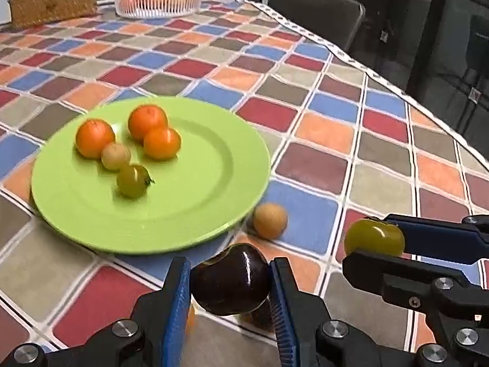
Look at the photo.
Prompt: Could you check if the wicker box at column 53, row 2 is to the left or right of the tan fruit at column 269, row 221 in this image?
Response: left

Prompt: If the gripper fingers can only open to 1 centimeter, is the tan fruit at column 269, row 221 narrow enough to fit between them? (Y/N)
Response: N.

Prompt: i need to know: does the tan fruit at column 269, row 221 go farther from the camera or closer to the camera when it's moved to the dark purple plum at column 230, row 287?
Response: closer

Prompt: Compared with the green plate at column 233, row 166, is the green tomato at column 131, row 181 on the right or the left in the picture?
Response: left

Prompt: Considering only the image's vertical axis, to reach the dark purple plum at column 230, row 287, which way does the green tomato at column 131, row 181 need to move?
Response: down

